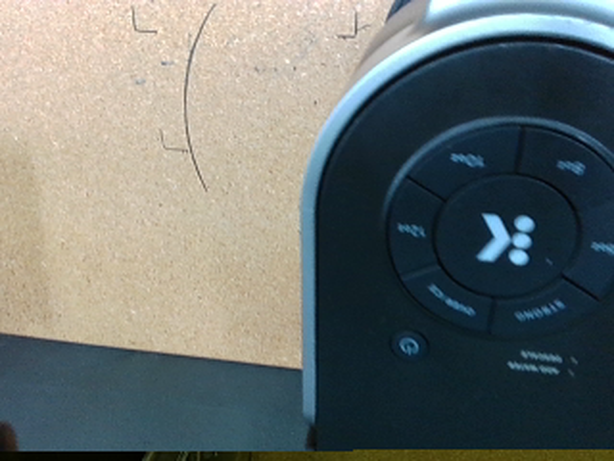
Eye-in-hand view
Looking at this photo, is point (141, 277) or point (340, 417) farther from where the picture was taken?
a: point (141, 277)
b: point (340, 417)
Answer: a
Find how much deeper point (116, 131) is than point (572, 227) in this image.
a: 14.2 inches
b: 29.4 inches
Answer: a
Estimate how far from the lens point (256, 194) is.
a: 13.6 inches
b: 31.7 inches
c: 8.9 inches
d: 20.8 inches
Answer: d
